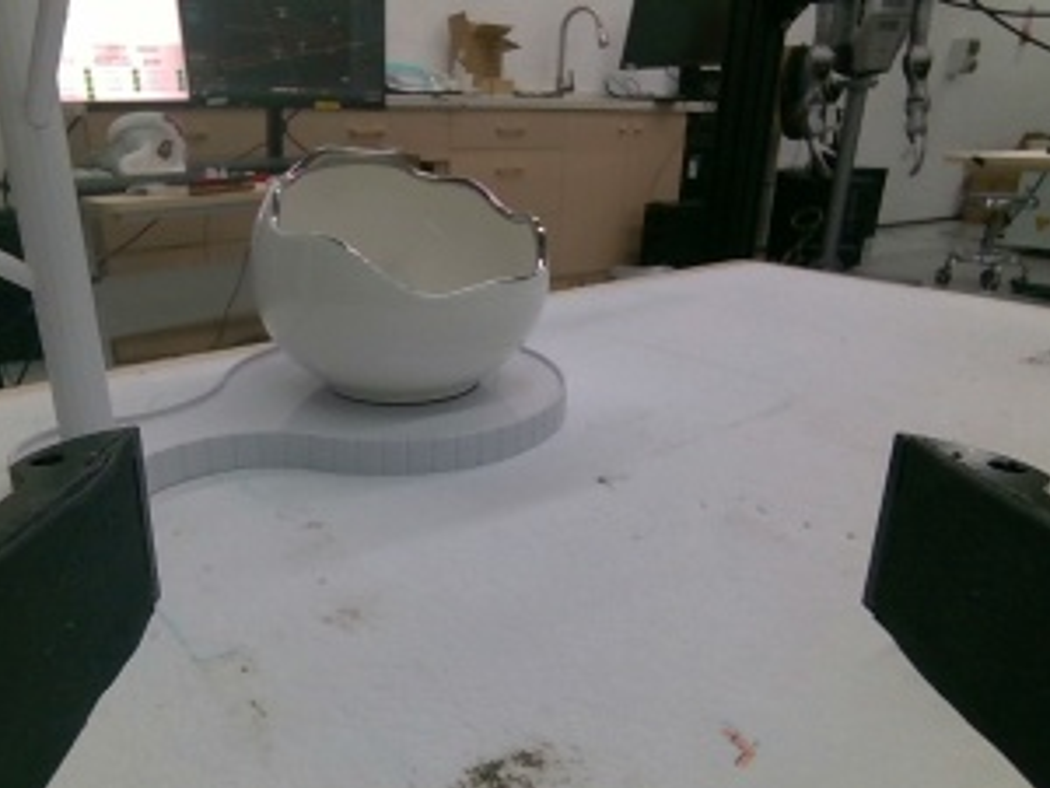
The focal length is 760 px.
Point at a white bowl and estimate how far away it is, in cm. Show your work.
Pixel: (379, 320)
Opposite edges: (252, 231), (525, 330)
Apparent span = sqrt((525 - 252)**2 + (330 - 231)**2) = 290 px
Physical span ~ 12.5 cm
Depth = focal length * physical span / apparent span = 760 * 12.5 / 290 = 32.8 cm
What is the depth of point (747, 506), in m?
0.285
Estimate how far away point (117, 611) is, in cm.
8.5
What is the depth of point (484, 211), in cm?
38.5
